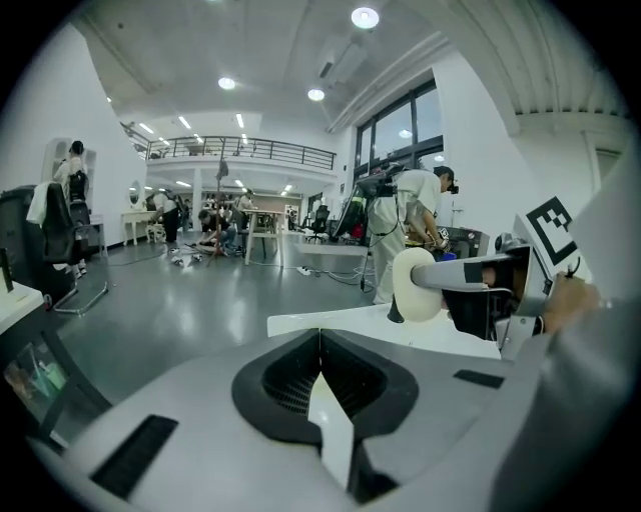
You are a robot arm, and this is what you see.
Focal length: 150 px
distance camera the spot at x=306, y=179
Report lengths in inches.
228.2in.
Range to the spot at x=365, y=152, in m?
4.584m.
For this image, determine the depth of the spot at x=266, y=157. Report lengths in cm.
512.6cm.
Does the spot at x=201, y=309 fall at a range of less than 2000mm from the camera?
Yes.
